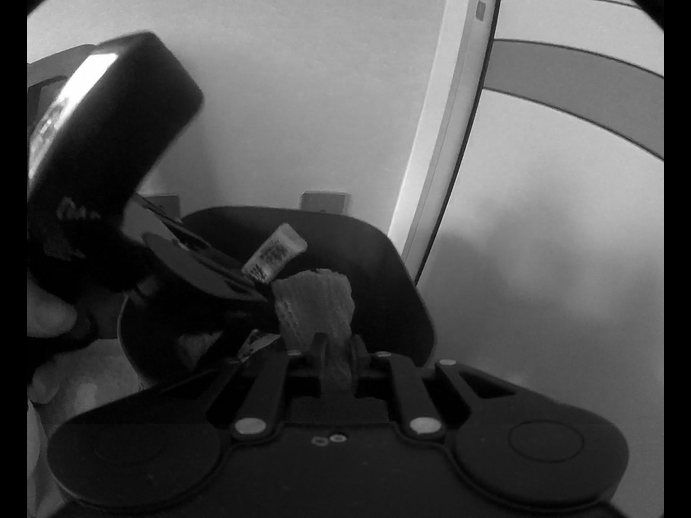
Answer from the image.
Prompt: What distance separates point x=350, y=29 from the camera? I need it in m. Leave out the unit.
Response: 0.361

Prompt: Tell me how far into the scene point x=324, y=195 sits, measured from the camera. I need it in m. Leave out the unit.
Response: 0.525

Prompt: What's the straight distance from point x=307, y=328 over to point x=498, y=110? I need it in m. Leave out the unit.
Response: 0.433

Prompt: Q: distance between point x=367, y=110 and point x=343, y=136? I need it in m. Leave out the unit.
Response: 0.060

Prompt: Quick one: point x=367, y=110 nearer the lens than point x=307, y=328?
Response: Nope.

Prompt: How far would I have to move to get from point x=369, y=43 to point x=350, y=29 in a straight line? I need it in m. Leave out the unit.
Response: 0.038

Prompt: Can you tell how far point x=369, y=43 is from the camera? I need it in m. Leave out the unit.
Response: 0.382

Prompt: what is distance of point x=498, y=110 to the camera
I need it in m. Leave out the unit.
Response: 0.367

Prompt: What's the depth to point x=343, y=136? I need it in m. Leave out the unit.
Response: 0.471

